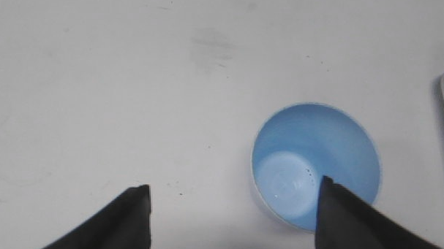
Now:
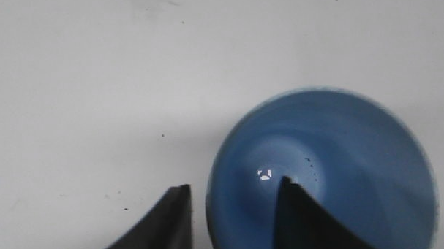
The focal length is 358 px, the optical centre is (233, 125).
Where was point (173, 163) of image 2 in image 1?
[215, 165]
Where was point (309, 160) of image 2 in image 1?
[308, 170]
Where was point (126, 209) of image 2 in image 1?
[180, 194]
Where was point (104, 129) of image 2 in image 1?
[171, 140]
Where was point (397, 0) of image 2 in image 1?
[368, 73]
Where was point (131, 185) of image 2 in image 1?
[185, 178]
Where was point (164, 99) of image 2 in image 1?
[212, 124]
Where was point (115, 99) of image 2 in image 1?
[180, 121]
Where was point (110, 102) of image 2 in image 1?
[177, 123]
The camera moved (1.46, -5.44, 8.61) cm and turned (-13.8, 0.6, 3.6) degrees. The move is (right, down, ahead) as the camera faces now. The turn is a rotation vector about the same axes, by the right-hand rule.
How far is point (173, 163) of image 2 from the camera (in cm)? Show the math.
In image 1: (215, 165)
Lens distortion: small
With the camera's turn undone = (215, 165) rotated by (13.8, -0.6, -3.6) degrees = (211, 80)
Disparity in y = 80 - 163 = -83 px
Pixels from centre = 80 - 125 = -45 px
Depth = (focal length * move down - pixels from centre * move ahead) / disparity = (358 * (-5.44) - (-45) * 8.61) / (-83) = (-1947.52 - (-387.45)) / (-83) = -1560.07 / (-83) = 18.8 cm
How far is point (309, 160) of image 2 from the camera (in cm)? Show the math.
In image 1: (308, 170)
Lens distortion: small
With the camera's turn undone = (308, 170) rotated by (13.8, -0.6, -3.6) degrees = (304, 79)
Disparity in y = 79 - 160 = -81 px
Pixels from centre = 79 - 125 = -46 px
Depth = (focal length * move down - pixels from centre * move ahead) / disparity = (358 * (-5.44) - (-46) * 8.61) / (-81) = (-1947.52 - (-396.06)) / (-81) = -1551.46 / (-81) = 19.2 cm
